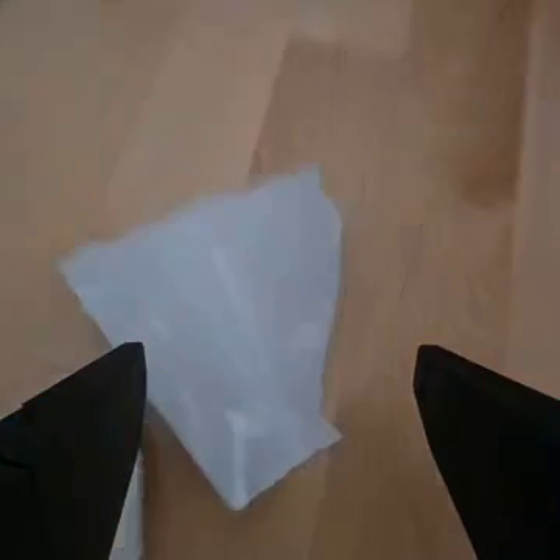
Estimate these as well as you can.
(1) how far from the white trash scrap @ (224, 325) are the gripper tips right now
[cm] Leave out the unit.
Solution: 4.2
